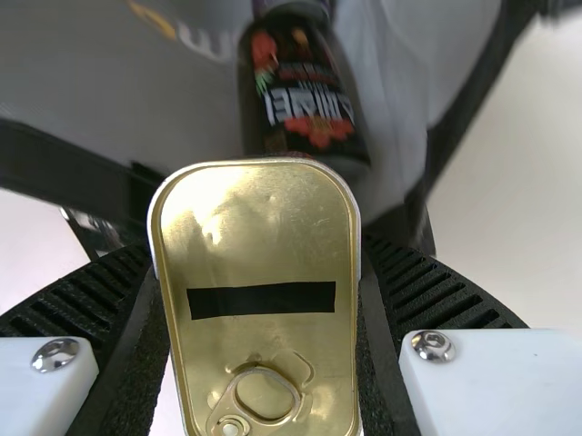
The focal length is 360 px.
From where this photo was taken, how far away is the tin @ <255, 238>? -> Approximately 9.4 cm.
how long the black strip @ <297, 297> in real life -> Approximately 3.9 cm.
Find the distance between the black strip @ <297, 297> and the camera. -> Approximately 9.7 cm.
